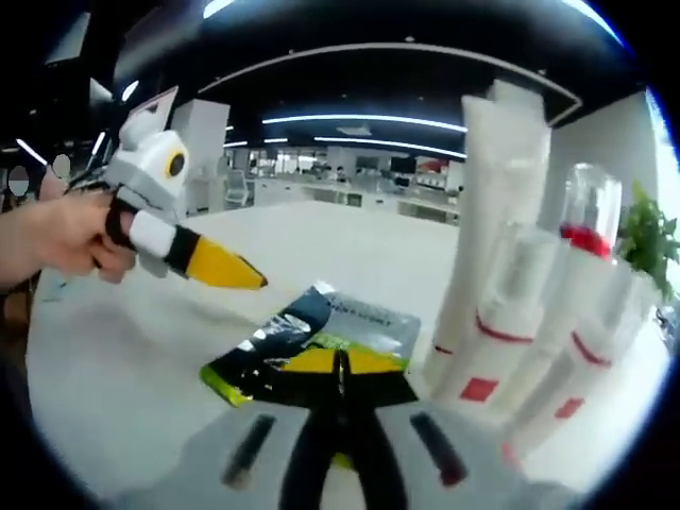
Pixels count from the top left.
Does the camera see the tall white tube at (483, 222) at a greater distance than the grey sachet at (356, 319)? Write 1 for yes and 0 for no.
0
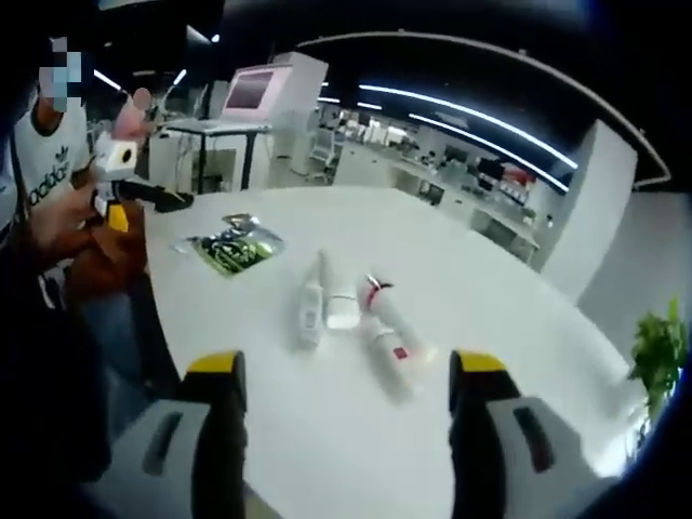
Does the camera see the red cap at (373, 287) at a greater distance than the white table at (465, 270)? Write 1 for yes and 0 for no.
0
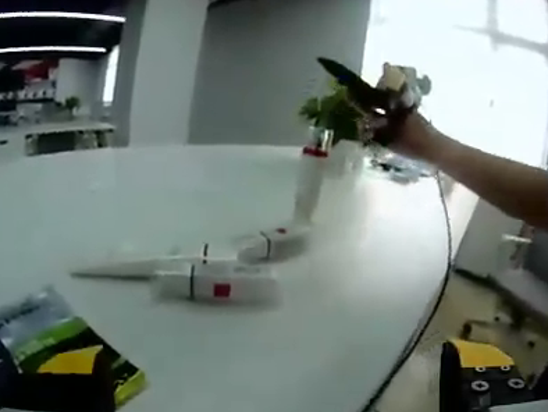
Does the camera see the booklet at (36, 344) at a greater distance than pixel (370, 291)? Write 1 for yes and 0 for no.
0
